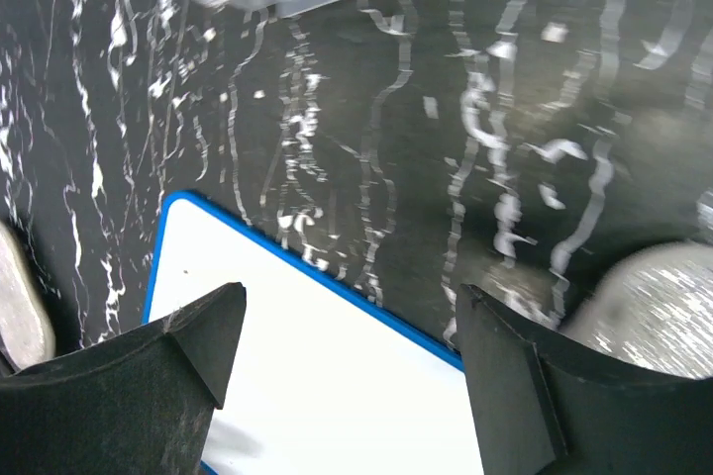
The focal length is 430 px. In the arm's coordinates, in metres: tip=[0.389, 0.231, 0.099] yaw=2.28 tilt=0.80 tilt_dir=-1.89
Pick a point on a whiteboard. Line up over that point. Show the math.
Whiteboard: pixel (347, 405)
Spot straight below the gripper: (427, 245)
Gap right in the image ~ -0.051 m
Gap up in the image ~ -0.107 m
Image right, in the arm's axes = (cos(yaw), sin(yaw)) = (cos(2.28), sin(2.28)) = (-0.651, 0.759)
Image up, in the arm's axes = (-sin(yaw), cos(yaw)) = (-0.759, -0.651)
Move = gap right * image right + gap up * image up = -0.051 * (-0.651, 0.759) + (-0.107) * (-0.759, -0.651) = (0.114, 0.031) m
New position = tip + move = (0.389, 0.231) + (0.114, 0.031) = (0.503, 0.262) m
Distance to move = sqrt(0.114**2 + 0.031**2) = 0.118 m
Lined up to begin with (within 0.02 m)? 0.118 >= 0.02, so no
